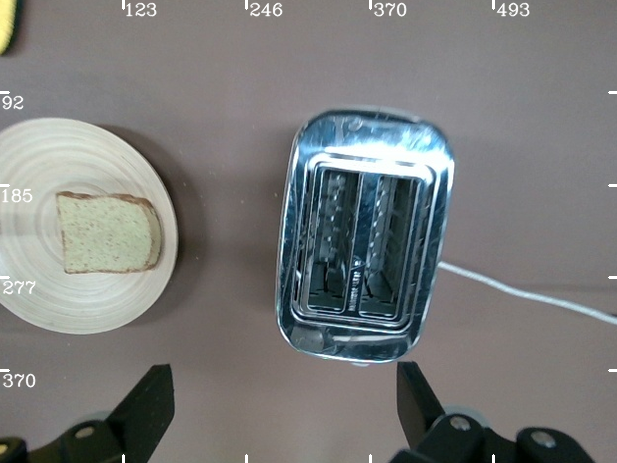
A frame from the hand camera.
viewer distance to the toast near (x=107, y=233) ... 52.4 cm
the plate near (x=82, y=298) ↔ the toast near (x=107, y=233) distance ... 11.9 cm
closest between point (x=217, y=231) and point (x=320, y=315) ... point (x=320, y=315)
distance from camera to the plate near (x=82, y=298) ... 56.2 cm
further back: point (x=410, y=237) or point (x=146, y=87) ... point (x=146, y=87)
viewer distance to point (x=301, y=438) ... 61.7 cm
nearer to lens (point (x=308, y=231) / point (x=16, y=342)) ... point (x=308, y=231)
